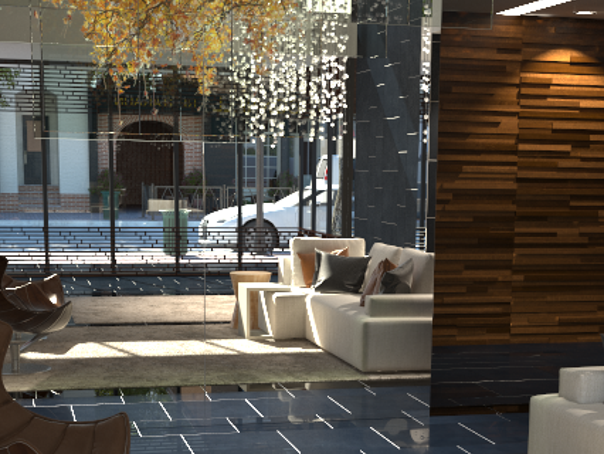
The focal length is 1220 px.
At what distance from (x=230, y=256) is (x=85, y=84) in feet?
5.04

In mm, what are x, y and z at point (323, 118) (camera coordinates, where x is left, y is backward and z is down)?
(-131, -7243, -612)

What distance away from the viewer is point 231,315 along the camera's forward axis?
717 cm

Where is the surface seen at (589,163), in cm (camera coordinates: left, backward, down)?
(-252, -1081, -54)

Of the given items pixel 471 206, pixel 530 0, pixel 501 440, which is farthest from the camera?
pixel 471 206

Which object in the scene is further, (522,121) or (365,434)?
(522,121)

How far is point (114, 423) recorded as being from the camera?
4.91m

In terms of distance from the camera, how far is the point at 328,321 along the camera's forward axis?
731cm

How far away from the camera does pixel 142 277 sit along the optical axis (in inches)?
277

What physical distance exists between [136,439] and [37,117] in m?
1.84

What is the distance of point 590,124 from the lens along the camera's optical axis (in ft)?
35.4

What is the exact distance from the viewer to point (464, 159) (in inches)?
415

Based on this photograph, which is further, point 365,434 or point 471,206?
point 471,206

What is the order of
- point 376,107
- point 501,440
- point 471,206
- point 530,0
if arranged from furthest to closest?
1. point 471,206
2. point 530,0
3. point 376,107
4. point 501,440

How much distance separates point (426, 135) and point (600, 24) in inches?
159

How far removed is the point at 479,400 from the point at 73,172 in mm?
3049

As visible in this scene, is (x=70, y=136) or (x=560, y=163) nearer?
(x=70, y=136)

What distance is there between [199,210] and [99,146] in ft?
2.13

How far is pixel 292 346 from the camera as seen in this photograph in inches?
286

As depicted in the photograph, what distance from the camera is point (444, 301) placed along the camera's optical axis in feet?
34.7

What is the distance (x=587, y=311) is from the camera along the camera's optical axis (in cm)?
1091

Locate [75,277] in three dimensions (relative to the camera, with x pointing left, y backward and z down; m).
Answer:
(1.27, -6.95, 0.29)

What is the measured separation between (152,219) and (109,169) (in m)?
0.36
